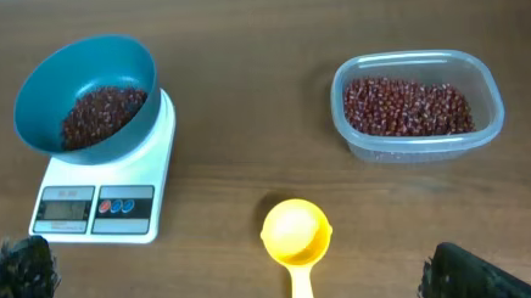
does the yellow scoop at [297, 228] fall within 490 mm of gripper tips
yes

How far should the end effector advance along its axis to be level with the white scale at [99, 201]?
about 29.8 cm

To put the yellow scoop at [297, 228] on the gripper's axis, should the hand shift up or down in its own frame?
down

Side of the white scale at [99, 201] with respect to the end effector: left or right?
left

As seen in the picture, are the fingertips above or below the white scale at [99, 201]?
below

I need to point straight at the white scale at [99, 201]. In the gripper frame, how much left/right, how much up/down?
16.8 cm left, then 20.6 cm down

